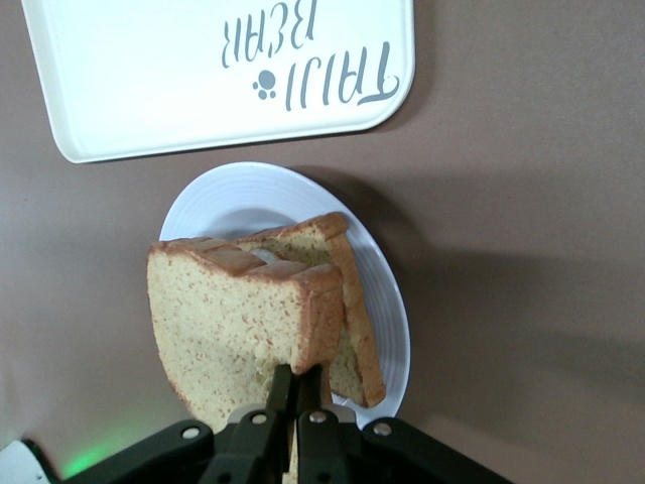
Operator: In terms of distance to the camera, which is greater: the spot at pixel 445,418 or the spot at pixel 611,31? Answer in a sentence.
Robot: It's the spot at pixel 445,418.
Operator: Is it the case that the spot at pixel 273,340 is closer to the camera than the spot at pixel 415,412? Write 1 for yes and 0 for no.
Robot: 1
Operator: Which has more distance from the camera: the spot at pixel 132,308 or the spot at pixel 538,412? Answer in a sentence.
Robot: The spot at pixel 132,308 is farther.
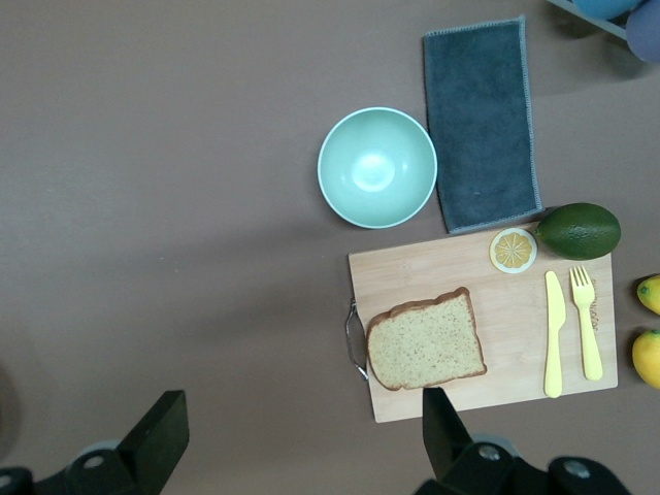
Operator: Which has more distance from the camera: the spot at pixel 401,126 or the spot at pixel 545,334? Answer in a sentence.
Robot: The spot at pixel 545,334 is farther.
